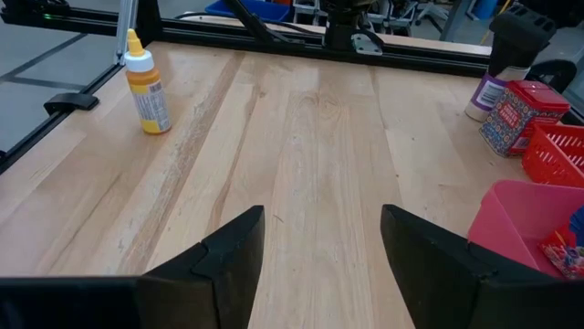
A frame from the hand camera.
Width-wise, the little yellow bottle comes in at 3.5 cm.
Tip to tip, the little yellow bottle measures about 11.7 cm.
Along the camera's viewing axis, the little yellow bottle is 32.3 cm out.
